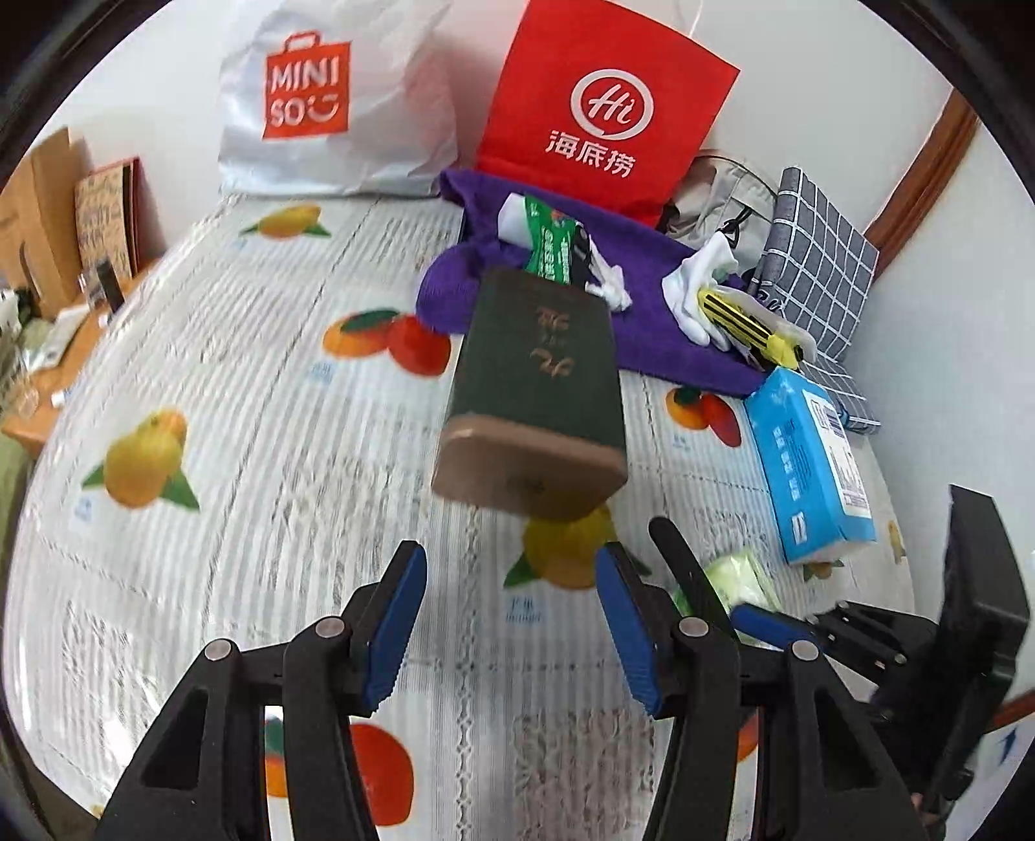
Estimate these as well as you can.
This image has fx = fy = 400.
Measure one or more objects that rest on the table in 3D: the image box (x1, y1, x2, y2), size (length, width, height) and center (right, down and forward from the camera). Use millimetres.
1. dark green box: [432, 267, 627, 521], [114, 78, 63], [5, -14, 208] mm

